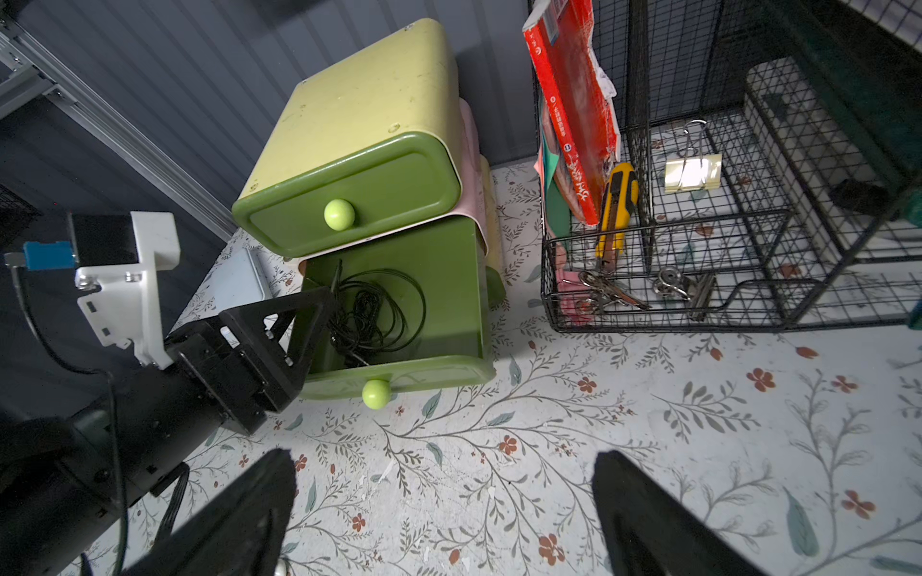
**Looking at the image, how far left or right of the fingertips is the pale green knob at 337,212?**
90 millimetres to the left

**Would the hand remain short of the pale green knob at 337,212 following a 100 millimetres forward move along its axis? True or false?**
true

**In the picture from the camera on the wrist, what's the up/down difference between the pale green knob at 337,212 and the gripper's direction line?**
18 millimetres up

